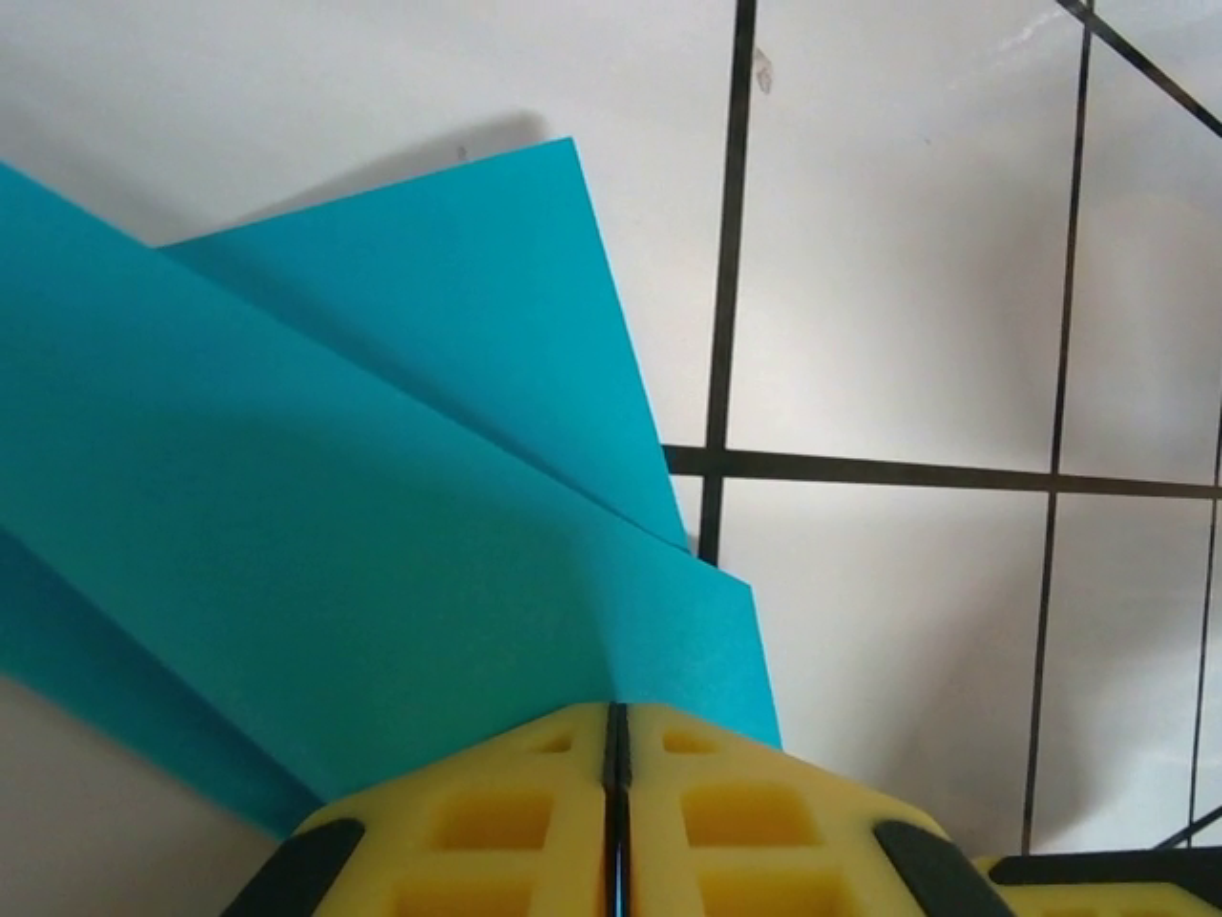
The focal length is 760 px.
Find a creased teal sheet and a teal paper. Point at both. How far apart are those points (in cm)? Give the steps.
Creased teal sheet: at (379, 591), depth ≈ 6.4 cm
Teal paper: at (62, 648), depth ≈ 6.3 cm
Gap in the image plane ≈ 2.7 cm
Depth gap = 6.4 - 6.3 = 0.1 cm
Total distance = sqrt(gap in the image plane^2 + depth gap^2) = sqrt(2.7^2 + 0.1^2) = 2.7 cm
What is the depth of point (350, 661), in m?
0.064
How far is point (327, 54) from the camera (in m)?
0.073
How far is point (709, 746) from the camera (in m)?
0.078
